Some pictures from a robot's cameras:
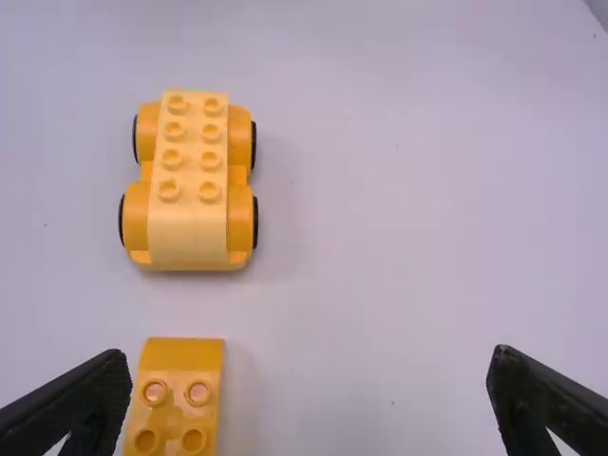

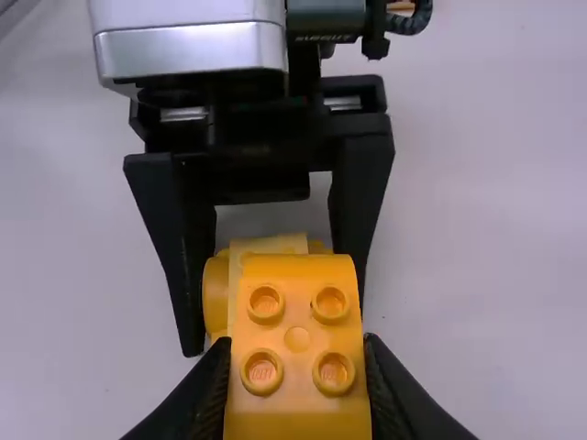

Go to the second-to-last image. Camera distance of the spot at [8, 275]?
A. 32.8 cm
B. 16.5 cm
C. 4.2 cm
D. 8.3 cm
B
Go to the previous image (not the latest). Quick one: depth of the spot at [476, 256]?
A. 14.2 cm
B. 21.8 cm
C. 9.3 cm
B
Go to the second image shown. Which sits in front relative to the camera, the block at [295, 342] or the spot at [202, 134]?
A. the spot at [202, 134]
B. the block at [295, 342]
B
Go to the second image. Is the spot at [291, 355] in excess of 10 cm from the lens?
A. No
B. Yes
A
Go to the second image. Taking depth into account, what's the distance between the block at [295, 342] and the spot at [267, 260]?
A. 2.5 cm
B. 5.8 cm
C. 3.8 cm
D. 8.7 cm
A
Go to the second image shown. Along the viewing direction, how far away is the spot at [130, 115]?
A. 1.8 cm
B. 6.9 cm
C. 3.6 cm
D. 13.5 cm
D
